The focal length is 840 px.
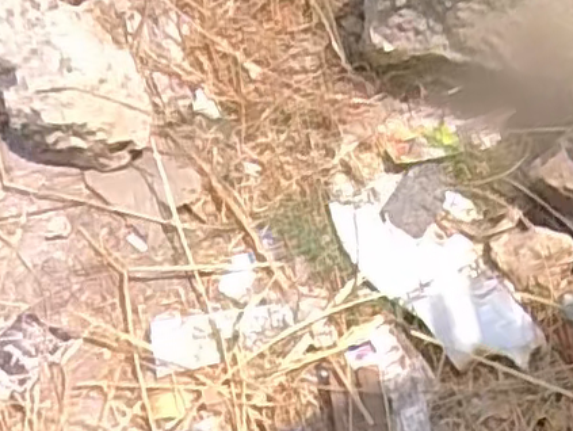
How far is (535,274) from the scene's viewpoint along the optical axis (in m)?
0.940

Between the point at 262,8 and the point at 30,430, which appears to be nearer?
the point at 30,430

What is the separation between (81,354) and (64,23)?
0.409 metres

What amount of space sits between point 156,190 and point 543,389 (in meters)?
0.495

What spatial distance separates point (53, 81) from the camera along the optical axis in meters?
0.985

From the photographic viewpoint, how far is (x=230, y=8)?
1179mm

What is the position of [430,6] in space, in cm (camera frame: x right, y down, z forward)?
(17.4, -25.3, 100.7)

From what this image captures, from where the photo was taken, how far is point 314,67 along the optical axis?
113.3 centimetres

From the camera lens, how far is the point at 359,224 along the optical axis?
99.8cm

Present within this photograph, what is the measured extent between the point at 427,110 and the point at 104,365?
0.523 metres

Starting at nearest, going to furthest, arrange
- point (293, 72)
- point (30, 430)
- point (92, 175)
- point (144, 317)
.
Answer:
point (30, 430) → point (144, 317) → point (92, 175) → point (293, 72)

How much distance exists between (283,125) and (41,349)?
0.404 meters

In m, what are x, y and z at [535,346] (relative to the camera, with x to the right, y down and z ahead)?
(0.268, 0.140, 0.877)

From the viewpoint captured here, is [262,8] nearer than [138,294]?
No

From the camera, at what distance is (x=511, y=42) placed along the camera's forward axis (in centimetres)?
103.1

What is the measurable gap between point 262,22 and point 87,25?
0.242m

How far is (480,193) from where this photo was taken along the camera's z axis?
0.986 metres

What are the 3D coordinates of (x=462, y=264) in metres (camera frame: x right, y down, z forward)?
(0.206, 0.058, 0.966)

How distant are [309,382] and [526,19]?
0.514 meters

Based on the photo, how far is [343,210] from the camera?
3.309ft

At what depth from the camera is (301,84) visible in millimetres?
1120

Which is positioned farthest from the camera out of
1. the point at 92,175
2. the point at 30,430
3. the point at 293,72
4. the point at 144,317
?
the point at 293,72

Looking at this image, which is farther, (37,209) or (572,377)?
(37,209)
